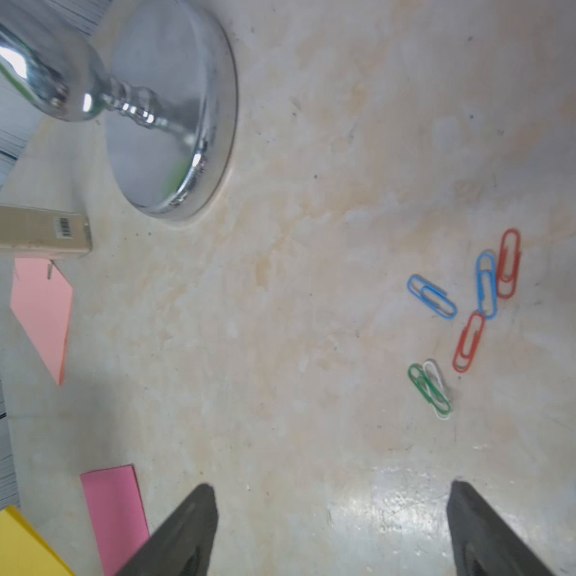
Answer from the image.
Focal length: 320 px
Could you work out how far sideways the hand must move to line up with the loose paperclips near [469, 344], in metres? From here, 0.063m right.
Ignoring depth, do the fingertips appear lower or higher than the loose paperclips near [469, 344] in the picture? The fingertips are lower in the picture.
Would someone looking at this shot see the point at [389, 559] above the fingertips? No.
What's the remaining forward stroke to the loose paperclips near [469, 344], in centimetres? The loose paperclips near [469, 344]: 6.7cm.
